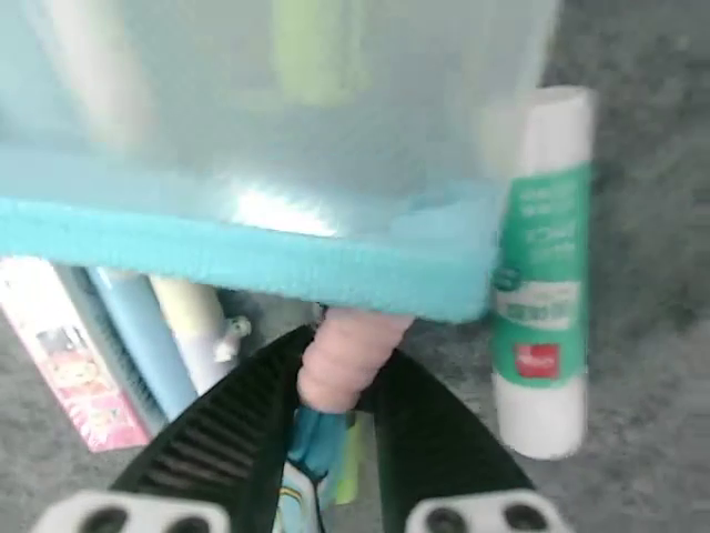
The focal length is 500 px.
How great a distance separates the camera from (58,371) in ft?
0.393

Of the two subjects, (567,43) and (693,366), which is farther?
(693,366)

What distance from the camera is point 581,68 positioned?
0.099 metres

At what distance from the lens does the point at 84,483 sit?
0.156 m

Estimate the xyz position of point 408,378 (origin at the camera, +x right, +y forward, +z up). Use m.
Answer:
(0.010, 0.113, -0.025)

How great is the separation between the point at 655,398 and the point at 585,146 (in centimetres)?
7.6

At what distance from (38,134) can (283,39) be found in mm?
57

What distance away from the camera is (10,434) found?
0.486 feet

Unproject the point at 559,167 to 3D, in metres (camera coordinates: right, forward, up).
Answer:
(0.037, 0.094, 0.019)

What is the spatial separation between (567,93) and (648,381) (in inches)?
3.11

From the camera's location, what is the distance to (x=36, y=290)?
4.44 inches

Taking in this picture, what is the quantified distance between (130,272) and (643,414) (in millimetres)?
136

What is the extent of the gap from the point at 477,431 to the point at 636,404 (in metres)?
0.062

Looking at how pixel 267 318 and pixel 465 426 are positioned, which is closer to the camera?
pixel 465 426

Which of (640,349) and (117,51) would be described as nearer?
(117,51)

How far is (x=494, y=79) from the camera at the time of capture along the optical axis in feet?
0.322

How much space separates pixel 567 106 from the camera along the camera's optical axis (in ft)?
0.301

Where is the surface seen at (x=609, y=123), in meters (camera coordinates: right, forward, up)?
(0.050, 0.103, 0.029)

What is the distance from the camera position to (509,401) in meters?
0.119

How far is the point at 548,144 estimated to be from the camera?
94mm
